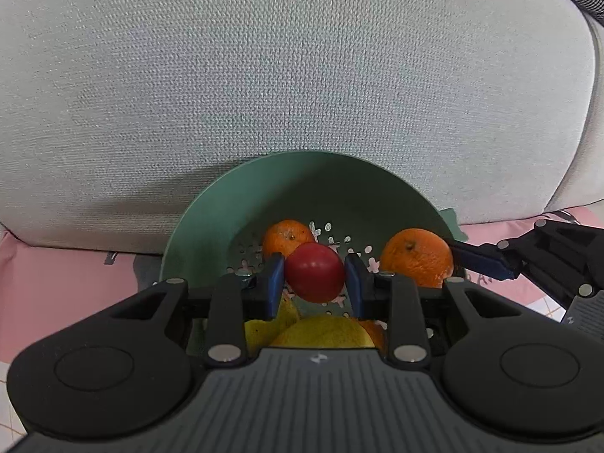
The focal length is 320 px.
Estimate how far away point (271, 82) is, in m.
0.21
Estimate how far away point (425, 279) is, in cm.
16.1
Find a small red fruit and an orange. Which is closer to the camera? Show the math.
Small red fruit: at (313, 271), depth ≈ 13.2 cm
Orange: at (416, 254), depth ≈ 16.6 cm
Compare the depths: 13.2 < 16.6
Closer to the camera: small red fruit
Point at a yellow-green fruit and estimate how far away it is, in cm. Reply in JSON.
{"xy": [317, 332], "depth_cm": 15.6}
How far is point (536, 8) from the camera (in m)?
0.24
